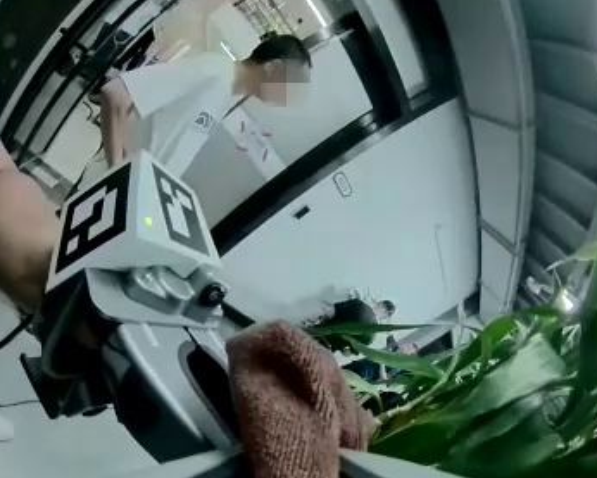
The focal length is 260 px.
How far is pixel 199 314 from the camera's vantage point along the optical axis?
15.6cm

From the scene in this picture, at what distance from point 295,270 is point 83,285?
2793mm

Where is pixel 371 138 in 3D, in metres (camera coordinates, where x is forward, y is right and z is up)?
(2.334, 0.642, 0.910)

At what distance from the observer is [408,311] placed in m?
3.876

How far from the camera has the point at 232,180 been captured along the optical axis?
241.4 centimetres

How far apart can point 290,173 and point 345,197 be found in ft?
1.879

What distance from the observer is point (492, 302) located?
3350 mm

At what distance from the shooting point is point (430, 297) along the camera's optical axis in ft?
12.626

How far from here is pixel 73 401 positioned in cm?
10.2

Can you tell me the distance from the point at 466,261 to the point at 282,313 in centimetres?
287.2

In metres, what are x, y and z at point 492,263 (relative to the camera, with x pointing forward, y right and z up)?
(2.878, 2.442, -0.176)

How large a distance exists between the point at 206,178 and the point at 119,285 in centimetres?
242.2

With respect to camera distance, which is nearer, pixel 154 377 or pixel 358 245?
pixel 154 377

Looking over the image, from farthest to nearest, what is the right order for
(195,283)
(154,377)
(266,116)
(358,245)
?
1. (358,245)
2. (266,116)
3. (195,283)
4. (154,377)

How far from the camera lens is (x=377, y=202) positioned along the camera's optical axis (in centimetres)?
269.8

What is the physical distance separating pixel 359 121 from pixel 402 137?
0.420 metres

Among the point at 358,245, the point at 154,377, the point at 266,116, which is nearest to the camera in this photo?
the point at 154,377

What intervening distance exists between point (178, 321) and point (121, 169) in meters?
0.094

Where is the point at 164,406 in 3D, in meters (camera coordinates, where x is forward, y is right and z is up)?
(0.085, -0.057, -0.067)

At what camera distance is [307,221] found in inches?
103.08

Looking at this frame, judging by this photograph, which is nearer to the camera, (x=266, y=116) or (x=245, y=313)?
(x=266, y=116)

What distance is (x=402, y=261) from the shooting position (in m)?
3.238

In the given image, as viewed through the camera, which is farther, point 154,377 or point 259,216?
point 259,216
